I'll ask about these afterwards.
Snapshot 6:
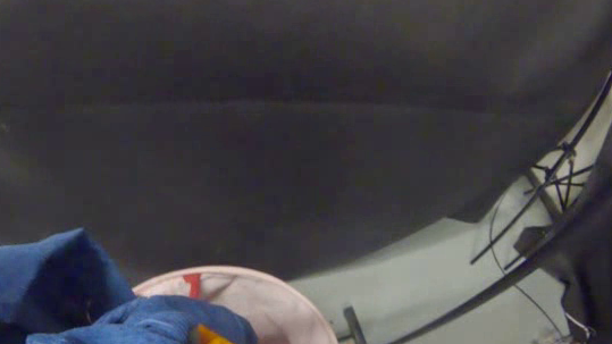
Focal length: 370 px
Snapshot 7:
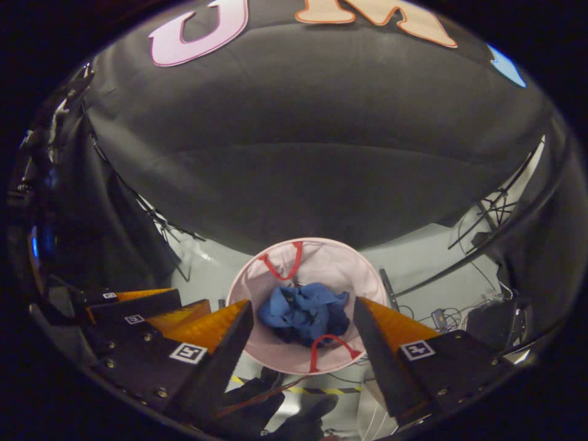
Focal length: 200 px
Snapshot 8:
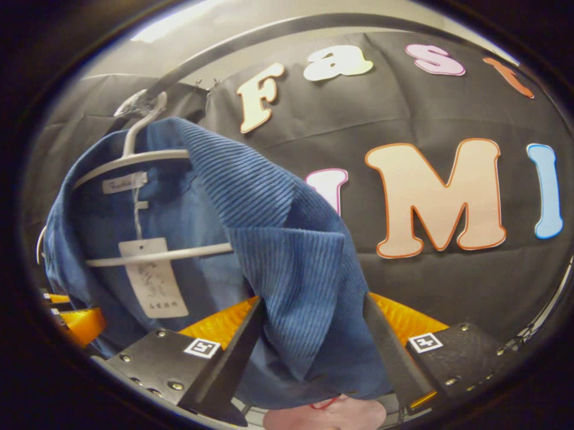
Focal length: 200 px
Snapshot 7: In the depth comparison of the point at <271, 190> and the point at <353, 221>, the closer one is the point at <271, 190>.
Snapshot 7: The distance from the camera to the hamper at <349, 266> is 21.1 inches.
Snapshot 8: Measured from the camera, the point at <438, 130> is 12.1 inches away.
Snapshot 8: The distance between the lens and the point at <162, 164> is 5.2 inches.
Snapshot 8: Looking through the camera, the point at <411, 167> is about 13.9 inches away.
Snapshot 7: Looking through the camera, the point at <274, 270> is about 20.9 inches away.
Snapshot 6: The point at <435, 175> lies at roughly 24.6 inches from the camera.
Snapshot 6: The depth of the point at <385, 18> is 15.6 inches.
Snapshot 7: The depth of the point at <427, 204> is 20.7 inches.
